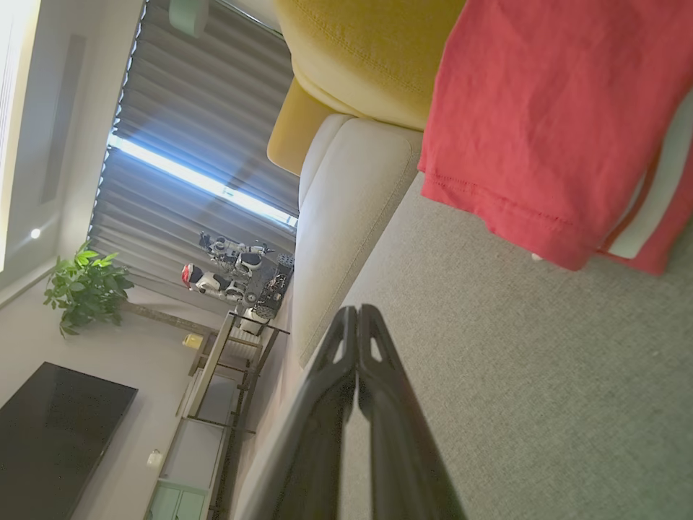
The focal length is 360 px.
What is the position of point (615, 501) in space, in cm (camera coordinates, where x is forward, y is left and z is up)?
(12.2, -10.3, -9.2)

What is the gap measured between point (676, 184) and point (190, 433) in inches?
116.46

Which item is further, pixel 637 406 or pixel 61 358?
pixel 61 358

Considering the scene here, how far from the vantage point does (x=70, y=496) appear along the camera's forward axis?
1.99 meters

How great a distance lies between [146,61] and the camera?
11.015 ft

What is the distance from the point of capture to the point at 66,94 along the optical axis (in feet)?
10.38

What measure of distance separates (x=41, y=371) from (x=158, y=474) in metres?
1.34

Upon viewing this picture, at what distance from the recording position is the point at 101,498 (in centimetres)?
210.8

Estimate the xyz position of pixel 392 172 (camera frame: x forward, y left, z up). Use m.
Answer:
(0.669, -0.085, 0.160)

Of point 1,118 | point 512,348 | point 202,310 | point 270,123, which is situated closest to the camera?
point 512,348

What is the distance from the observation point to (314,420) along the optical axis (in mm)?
64

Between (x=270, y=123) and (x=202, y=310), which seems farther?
(x=202, y=310)

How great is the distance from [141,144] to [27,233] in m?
1.36

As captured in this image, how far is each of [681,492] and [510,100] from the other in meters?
0.18

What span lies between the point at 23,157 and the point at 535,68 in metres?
3.97

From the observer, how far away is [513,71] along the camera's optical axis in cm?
18.6

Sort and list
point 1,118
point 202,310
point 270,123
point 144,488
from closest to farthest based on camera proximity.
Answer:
point 144,488, point 1,118, point 270,123, point 202,310

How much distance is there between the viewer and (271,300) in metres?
3.60

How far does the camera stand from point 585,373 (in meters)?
0.15

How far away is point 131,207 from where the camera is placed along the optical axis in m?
3.84

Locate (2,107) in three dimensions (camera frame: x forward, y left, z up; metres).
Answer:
(2.600, 2.497, 1.107)

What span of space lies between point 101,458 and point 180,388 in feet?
2.72

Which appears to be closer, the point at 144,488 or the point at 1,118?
the point at 144,488
